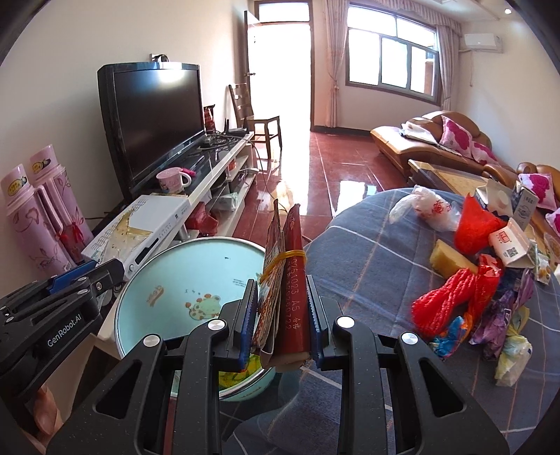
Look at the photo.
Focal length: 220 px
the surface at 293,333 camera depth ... 0.08 m
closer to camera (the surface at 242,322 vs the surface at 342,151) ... the surface at 242,322
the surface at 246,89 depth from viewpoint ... 2.15 m
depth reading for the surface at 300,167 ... 2.07 m
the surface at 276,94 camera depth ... 2.96 m
